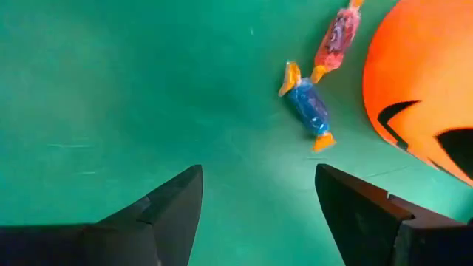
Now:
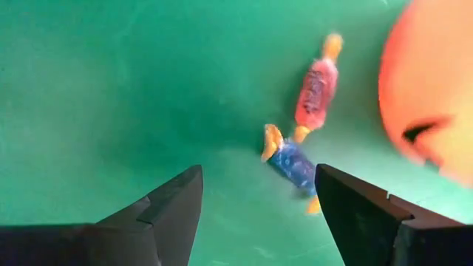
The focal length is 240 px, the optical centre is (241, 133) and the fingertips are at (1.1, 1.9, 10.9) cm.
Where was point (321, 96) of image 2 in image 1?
[342, 39]
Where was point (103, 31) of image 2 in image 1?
out of view
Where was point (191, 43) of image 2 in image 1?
out of view
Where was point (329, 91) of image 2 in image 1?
[350, 34]
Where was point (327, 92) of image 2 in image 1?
[348, 35]
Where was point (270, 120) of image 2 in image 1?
[292, 57]
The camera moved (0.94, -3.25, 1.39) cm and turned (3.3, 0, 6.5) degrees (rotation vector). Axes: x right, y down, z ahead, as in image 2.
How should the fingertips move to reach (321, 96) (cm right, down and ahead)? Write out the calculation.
In image 1: (342, 39)
Lens distortion: small
Without the rotation = (342, 39) rotated by (-3.3, 0, -6.5) degrees = (330, 44)
Shift in y = 44 - 96 = -52 px
Pixels from centre = 44 - 133 = -89 px
Depth = (focal length * move down - pixels from centre * move ahead) / shift = (240 * (-3.25) - (-89) * 1.39) / (-52) = (-780 - (-123.71)) / (-52) = -656.29 / (-52) = 12.6 cm
Right of the camera = (x - centre x) * depth / focal length = (321 - 241) * 12.6 / 240 = 4.2 cm
Down from the camera = (y - centre y) * depth / focal length = (96 - 133) * 12.6 / 240 = -1.9 cm
Offset = (right, down, depth) - fingertips = (4.2, -1.9, 12.6) - (1.1, 1.9, 10.9) = (3.1, -3.8, 1.7) cm
Between the fingers? no
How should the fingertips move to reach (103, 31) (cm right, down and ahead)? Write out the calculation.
In image 1: out of view, so can't triangulate
Estimated depth ~ 10.5 cm
Right of the camera = (x - centre x) * depth / focal length = (103 - 241) * 10.5 / 240 = -6.0 cm
Down from the camera = (y - centre y) * depth / focal length = (31 - 133) * 10.5 / 240 = -4.5 cm
Offset = (right, down, depth) - fingertips = (-6.0, -4.5, 10.5) - (1.1, 1.9, 10.9) = (-7.1, -6.4, -0.4) cm
Between the fingers? no
